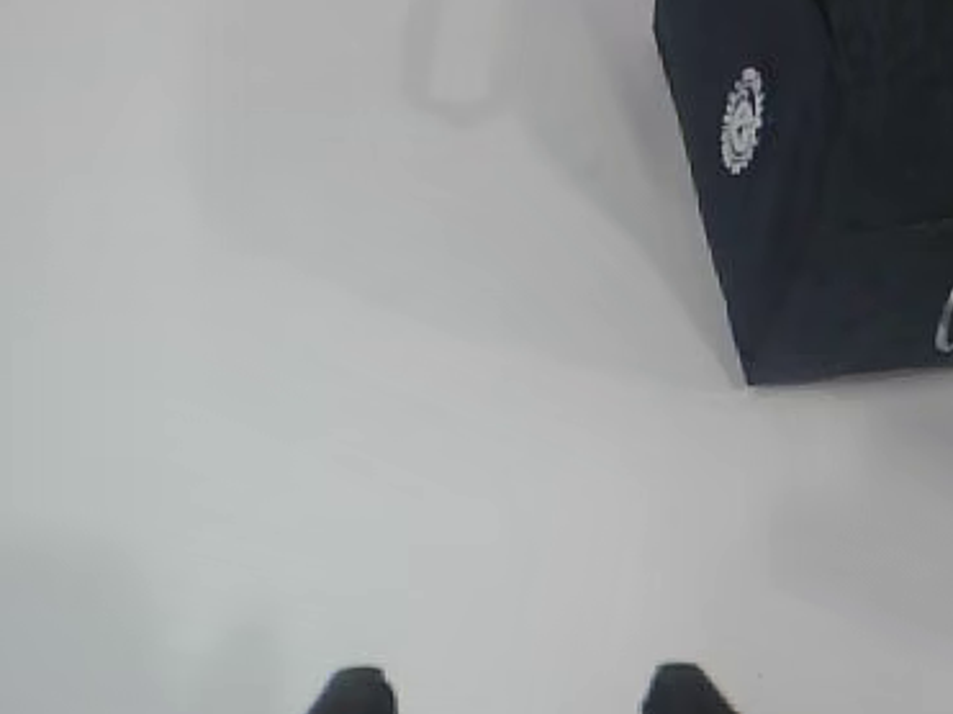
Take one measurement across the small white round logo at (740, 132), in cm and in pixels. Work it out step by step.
Actual size: about 3.7 cm
Edges: (733, 173), (753, 70)
Size in pixels = sqrt((753 - 733)^2 + (173 - 70)^2) = 105 px
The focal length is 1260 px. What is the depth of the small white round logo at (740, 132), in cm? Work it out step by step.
Depth = focal length * actual size / size in pixels = 1260 * 3.7 / 105 = 44.4 cm
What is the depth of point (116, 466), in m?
0.453
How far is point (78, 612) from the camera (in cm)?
41.9
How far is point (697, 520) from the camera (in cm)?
41.4
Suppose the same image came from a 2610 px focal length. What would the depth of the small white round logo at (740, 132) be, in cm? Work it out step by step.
Depth = focal length * actual size / size in pixels = 2610 * 3.7 / 105 = 92.0 cm
